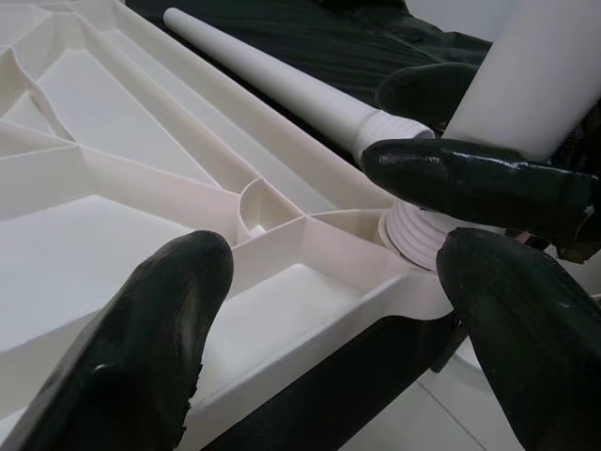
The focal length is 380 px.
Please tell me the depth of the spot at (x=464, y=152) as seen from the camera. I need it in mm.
~100 mm
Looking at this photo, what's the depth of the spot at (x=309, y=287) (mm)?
~154 mm
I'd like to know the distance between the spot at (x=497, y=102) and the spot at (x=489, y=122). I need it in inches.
~0.2 in
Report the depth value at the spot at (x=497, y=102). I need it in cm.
~10.6 cm
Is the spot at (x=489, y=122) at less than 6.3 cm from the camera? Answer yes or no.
no
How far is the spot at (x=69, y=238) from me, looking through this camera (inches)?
~6.1 in
